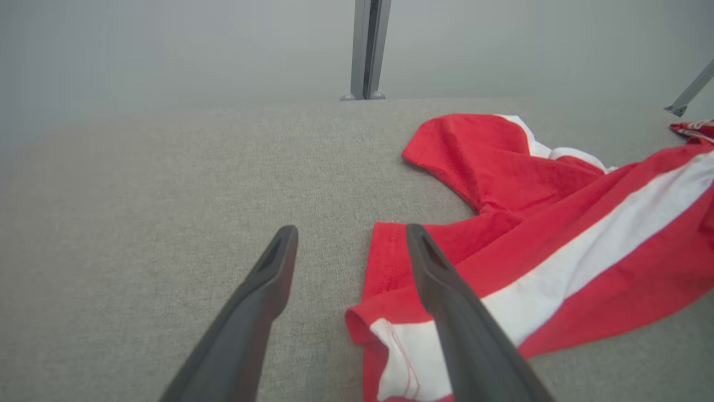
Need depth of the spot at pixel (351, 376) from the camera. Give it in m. 0.151 meters
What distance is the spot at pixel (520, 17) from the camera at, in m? 0.590 meters
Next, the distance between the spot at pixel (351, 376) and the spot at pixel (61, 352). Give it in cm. 16.8 centimeters
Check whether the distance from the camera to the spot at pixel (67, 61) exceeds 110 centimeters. no
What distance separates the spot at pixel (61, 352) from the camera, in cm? 14.8 centimeters
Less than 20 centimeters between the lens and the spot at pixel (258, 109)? no
